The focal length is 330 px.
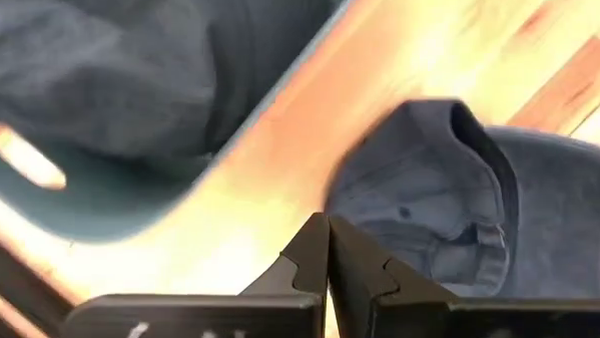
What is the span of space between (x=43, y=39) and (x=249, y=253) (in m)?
0.194

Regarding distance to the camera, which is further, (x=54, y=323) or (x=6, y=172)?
(x=54, y=323)

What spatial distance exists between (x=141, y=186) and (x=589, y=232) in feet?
1.060

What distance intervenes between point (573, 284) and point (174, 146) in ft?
1.008

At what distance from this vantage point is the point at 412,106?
22.5cm

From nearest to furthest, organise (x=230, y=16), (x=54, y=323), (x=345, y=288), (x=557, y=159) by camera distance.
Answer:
1. (x=345, y=288)
2. (x=230, y=16)
3. (x=557, y=159)
4. (x=54, y=323)

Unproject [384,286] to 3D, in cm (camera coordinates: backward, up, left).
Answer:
(-6.1, -2.2, -1.6)

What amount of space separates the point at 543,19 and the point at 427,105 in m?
0.126

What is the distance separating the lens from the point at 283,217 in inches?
10.52

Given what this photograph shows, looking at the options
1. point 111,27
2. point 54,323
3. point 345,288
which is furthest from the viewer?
point 54,323

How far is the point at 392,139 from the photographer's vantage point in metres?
0.238

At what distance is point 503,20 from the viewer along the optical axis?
0.803 feet

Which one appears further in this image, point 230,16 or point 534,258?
point 534,258

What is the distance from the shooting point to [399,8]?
0.248m

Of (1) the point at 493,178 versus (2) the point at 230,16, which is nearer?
(2) the point at 230,16

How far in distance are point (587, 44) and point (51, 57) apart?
1.135 ft

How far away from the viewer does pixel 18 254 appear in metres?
0.278

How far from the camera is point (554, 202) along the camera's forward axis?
0.797 ft

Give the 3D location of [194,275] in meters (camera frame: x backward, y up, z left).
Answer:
(-0.276, -0.091, 0.090)

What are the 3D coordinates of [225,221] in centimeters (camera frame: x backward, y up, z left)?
(-27.0, -4.4, 6.2)

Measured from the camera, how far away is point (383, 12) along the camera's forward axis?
0.817 feet

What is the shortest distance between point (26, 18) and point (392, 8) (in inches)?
8.88

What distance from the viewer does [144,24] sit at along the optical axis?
0.531 ft
